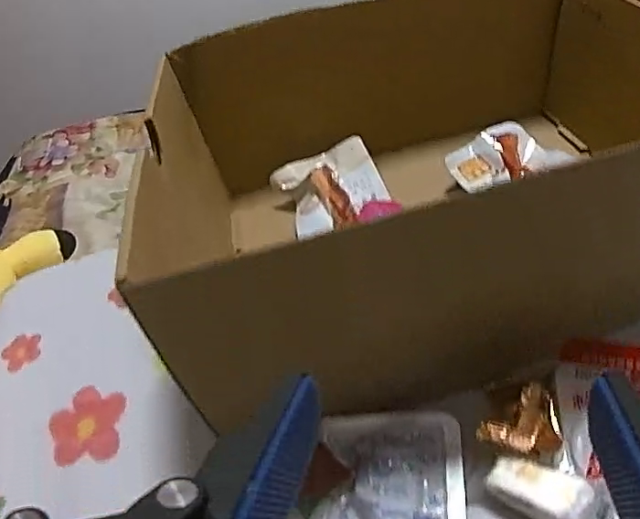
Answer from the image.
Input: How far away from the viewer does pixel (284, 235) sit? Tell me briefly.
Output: The camera is 378 millimeters from pixel (284, 235).
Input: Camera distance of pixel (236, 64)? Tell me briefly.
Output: I'd say 369 millimeters.
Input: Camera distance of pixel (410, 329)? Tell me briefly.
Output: About 218 millimeters.
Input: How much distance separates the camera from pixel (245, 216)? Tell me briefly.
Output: Roughly 405 millimeters from the viewpoint.
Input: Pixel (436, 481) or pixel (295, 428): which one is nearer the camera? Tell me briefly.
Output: pixel (295, 428)
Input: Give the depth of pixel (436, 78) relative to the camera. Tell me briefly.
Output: Depth: 398 millimeters.
